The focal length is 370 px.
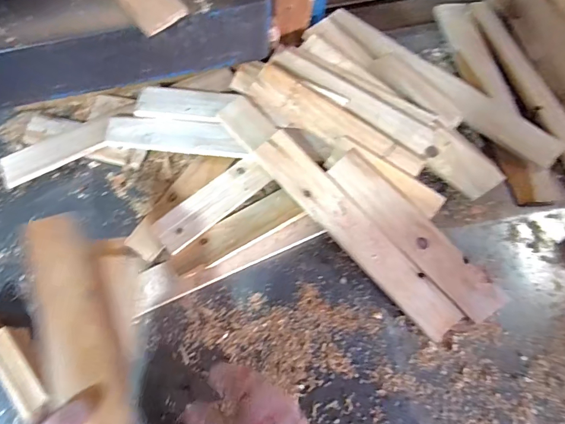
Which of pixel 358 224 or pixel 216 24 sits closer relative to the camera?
pixel 216 24

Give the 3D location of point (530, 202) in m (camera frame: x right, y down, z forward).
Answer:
(0.452, -0.019, 0.764)

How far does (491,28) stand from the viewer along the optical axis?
89.2 centimetres

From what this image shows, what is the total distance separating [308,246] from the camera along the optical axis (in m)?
0.698

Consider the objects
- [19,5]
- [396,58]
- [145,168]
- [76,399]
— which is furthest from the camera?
[396,58]

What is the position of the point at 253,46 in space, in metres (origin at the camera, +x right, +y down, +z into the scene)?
(-0.053, -0.280, 0.628)

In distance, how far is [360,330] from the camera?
652mm

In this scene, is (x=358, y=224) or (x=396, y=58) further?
(x=396, y=58)

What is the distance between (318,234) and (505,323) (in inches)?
13.14

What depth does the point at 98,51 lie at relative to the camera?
554mm

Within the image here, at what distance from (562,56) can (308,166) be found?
580mm

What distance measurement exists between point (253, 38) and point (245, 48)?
24 millimetres

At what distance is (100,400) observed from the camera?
0.392 metres

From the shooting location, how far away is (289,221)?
0.700 m

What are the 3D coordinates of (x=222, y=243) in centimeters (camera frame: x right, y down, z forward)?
(-11.0, 5.6, 65.7)

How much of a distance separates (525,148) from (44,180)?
94.2 cm

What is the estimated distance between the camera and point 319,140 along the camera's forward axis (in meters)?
0.727

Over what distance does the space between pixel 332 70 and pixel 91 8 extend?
457 millimetres

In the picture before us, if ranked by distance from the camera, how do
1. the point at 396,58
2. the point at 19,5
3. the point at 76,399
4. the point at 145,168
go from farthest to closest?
the point at 396,58 > the point at 145,168 > the point at 19,5 > the point at 76,399

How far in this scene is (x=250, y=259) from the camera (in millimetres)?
672

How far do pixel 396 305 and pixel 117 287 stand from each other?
1.508 ft

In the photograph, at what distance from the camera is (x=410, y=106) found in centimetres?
74.3

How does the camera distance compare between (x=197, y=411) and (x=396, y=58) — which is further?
(x=396, y=58)
